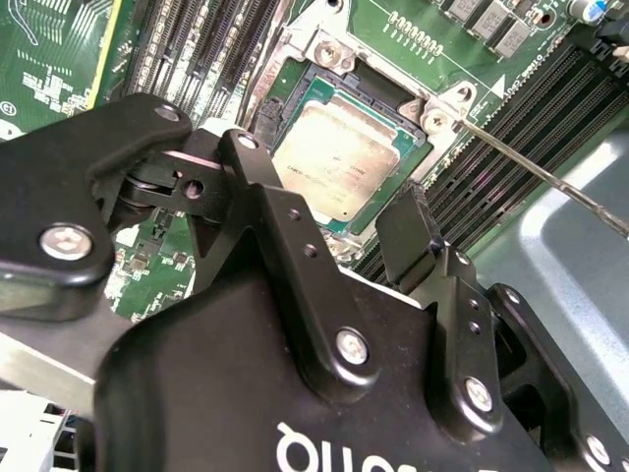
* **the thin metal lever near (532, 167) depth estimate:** 11.2 cm
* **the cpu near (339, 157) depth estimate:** 15.0 cm
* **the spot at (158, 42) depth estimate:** 12.5 cm
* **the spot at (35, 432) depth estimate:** 21.5 cm
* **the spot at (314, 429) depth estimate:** 6.2 cm
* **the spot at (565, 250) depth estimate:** 15.8 cm
